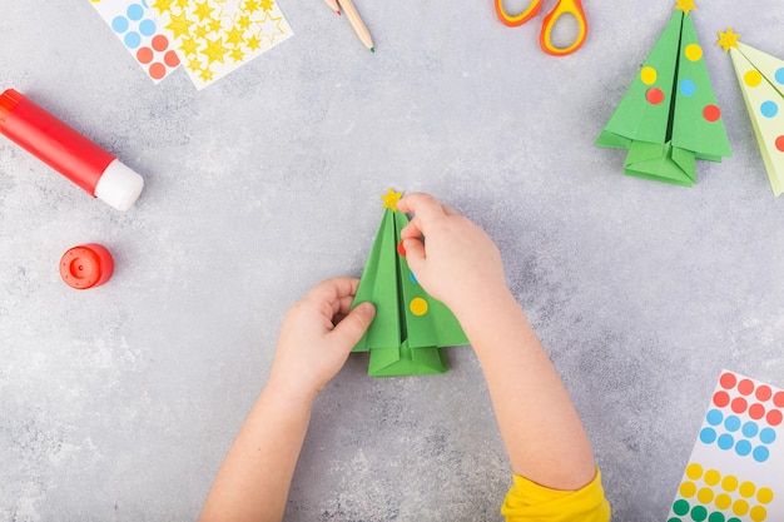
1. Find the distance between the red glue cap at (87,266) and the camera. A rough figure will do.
68 cm
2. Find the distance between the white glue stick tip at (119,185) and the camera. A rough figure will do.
67 cm
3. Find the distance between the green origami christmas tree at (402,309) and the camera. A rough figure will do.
68 cm
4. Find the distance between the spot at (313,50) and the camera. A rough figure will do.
69 cm
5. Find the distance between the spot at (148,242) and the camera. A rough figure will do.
69 cm
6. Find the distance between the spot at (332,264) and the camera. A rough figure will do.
69 cm
